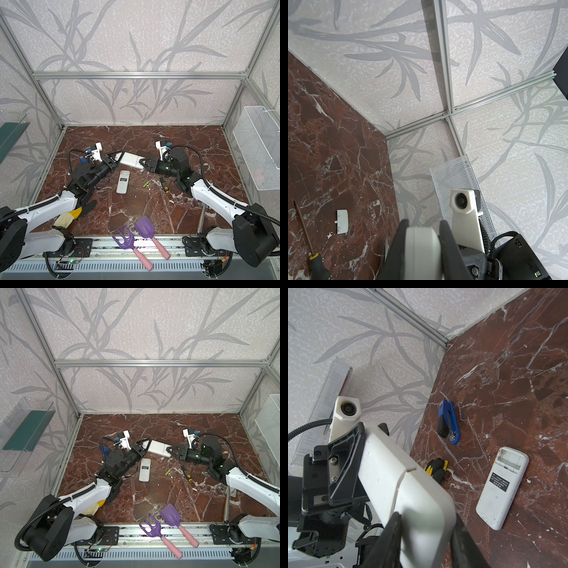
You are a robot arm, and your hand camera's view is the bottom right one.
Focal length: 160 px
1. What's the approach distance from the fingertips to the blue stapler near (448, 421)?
Roughly 36.3 centimetres ahead of the tips.
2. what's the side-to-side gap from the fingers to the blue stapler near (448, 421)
About 7.9 centimetres to the right.
